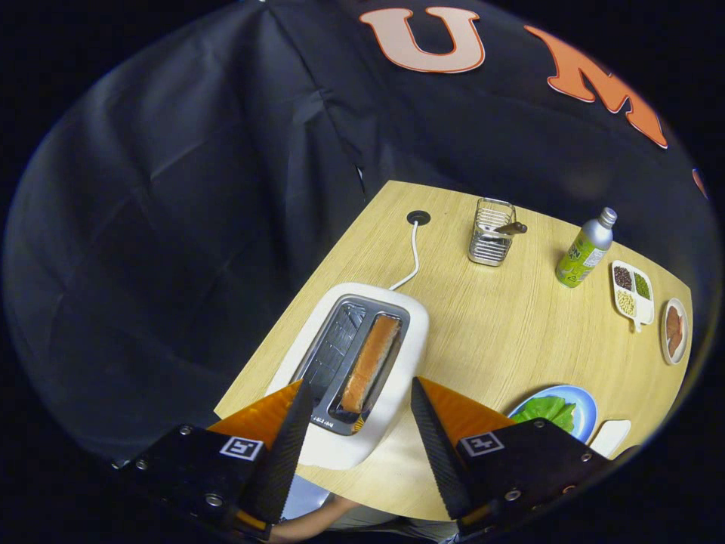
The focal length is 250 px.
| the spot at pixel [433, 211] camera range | 565 millimeters |
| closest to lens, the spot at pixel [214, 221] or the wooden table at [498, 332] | The wooden table at [498, 332] |
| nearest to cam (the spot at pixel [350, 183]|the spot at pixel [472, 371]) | The spot at pixel [472, 371] |
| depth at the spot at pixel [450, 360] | 340 millimeters |
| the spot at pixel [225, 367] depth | 691 millimeters |
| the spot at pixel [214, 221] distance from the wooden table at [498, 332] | 726 millimeters |
